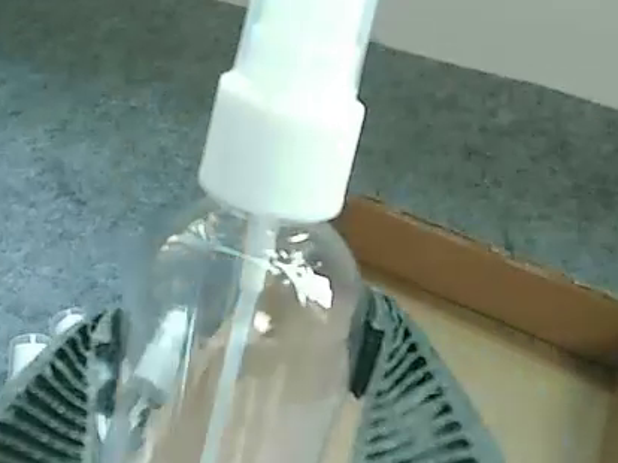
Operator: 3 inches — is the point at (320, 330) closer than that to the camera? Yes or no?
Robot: no
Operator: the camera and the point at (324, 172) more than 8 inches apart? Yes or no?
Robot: no
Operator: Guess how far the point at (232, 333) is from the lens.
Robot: 4.3 inches
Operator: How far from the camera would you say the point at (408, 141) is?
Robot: 14.9 inches
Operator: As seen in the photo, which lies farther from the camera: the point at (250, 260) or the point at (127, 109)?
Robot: the point at (127, 109)
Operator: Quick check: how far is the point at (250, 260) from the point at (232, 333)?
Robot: 0.5 inches
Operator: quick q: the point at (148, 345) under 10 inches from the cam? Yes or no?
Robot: yes
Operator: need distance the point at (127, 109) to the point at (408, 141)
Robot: 6.5 inches
